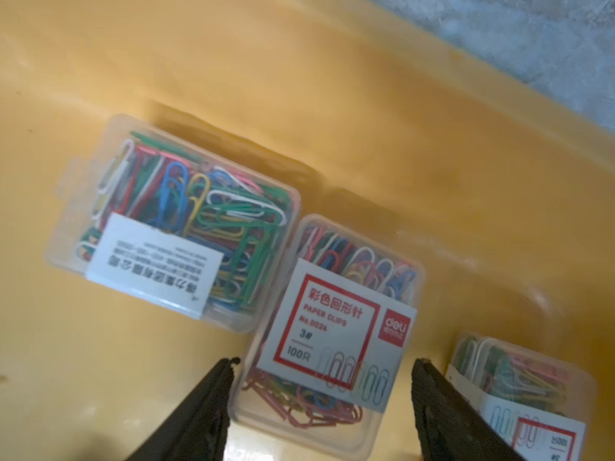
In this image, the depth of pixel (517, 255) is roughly 4.2 inches.
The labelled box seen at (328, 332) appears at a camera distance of 3.5 inches.
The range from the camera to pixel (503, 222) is 3.4 inches.
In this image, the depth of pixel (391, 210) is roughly 4.3 inches.
